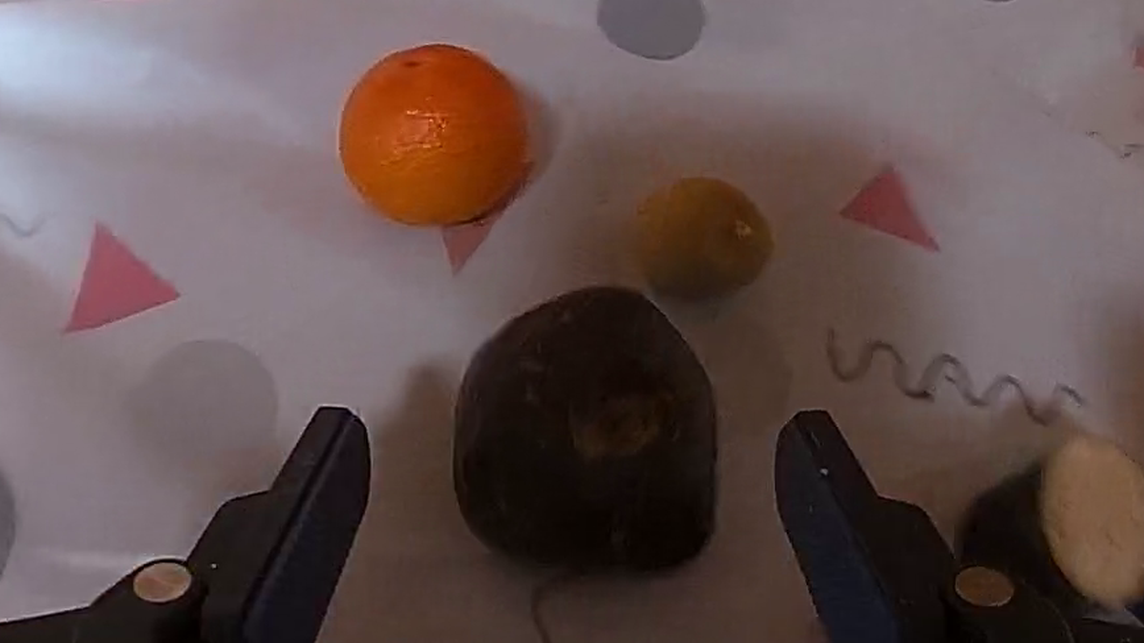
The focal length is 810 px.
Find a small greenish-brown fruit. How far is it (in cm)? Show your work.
Pixel: (705, 239)
Edges: (636, 260), (764, 217)
Apparent size = √((764 - 636)² + (260 - 217)²) = 135 px
Actual size ≈ 2.8 cm
Distance from the camera = focal length × actual size / apparent size = 810 × 2.8 / 135 = 16.8 cm
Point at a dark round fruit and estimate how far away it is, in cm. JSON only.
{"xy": [587, 430], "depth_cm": 12.4}
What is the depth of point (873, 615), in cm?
7.4
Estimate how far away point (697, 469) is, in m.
0.13
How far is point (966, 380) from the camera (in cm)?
16.5
